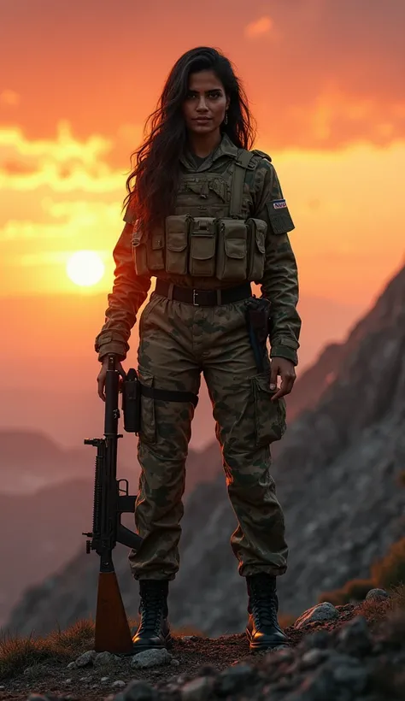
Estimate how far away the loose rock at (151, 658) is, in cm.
544.9
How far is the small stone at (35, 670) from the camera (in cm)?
573.4
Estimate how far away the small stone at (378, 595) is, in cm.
650.0
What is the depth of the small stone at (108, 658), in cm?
556.2
